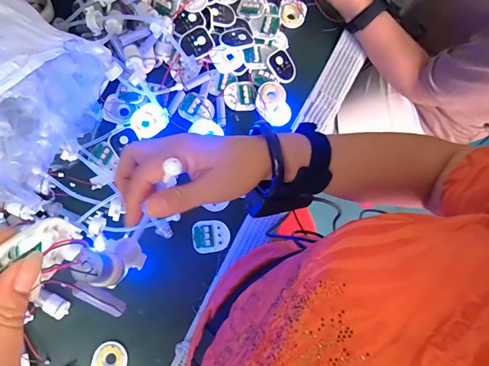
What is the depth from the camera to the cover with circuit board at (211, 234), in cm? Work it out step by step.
Opposite edges: (191, 236), (230, 236)
Actual size parallel to the image plane ≈ 6.2 cm
Size in the image = 230 - 191 = 39 px
Focal length ≈ 360 px
Distance = focal length · actual size / size in the image = 360 · 6.2 / 39 = 57.2 cm
